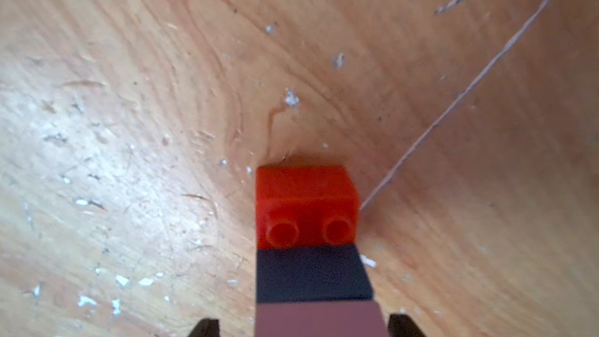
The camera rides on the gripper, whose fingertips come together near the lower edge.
Input: How would you describe where the red brick at (307, 205) is, relative to the fingers, on all three gripper axes? Roughly is fine.
Output: Right by 0 mm; up by 35 mm; forward by 11 mm
